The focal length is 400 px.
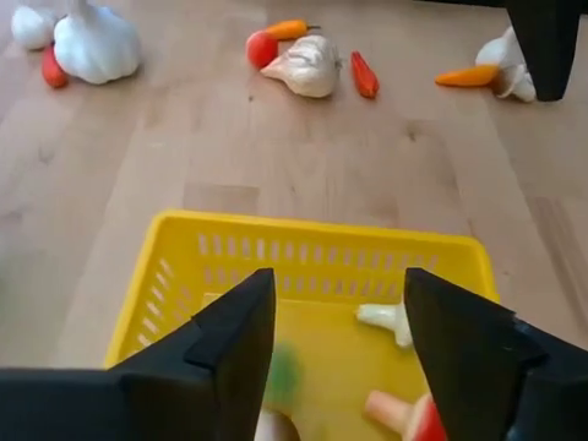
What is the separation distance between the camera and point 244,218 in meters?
0.182

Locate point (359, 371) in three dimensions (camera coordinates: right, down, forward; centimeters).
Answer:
(3.3, 7.6, 19.7)

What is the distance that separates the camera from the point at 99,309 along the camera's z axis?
212 mm

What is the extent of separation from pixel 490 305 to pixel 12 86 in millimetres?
371

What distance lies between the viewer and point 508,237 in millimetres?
255

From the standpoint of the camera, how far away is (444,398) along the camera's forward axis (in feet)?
0.272

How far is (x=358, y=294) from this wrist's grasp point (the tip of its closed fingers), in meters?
0.107

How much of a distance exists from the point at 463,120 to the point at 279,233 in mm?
220

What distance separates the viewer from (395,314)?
196mm

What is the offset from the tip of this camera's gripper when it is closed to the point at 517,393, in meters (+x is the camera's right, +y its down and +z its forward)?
(0.021, 0.006, -0.051)

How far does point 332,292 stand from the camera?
21.2 cm

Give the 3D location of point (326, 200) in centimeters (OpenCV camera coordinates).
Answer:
(2.2, -1.3, 26.5)

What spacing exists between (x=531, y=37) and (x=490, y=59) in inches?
8.70

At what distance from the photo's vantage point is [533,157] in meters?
0.301

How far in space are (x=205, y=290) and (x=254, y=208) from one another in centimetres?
6.6

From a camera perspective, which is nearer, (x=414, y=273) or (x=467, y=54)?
(x=414, y=273)

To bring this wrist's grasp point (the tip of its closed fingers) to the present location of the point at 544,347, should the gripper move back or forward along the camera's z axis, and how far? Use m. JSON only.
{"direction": "back", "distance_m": 0.047}

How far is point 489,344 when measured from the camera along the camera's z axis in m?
0.065

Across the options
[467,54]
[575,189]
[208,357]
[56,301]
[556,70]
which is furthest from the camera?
[467,54]

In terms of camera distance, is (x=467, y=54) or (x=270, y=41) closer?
(x=270, y=41)

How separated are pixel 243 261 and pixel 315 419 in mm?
82

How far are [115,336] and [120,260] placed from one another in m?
0.092

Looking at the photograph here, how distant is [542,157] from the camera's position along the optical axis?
0.302m

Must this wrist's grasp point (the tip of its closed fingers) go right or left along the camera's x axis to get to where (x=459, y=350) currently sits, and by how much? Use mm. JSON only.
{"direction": "right", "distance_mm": 19}

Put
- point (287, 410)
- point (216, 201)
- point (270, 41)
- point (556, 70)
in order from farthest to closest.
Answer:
1. point (270, 41)
2. point (216, 201)
3. point (287, 410)
4. point (556, 70)

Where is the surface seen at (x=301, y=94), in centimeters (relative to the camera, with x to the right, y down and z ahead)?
(0.7, -10.4, 32.9)
